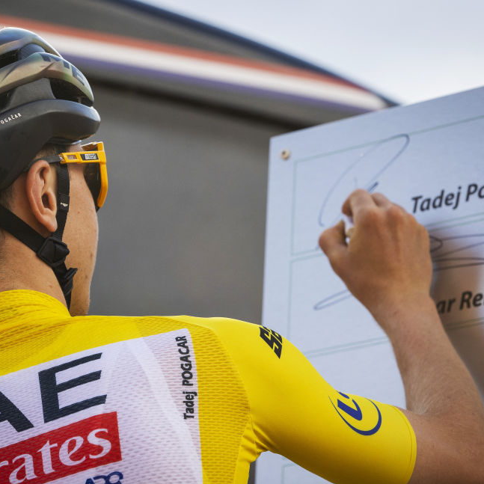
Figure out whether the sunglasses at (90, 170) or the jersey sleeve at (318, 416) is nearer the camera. the jersey sleeve
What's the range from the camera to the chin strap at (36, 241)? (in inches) 47.1 in
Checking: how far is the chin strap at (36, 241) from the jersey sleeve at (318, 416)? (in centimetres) 31.8 cm
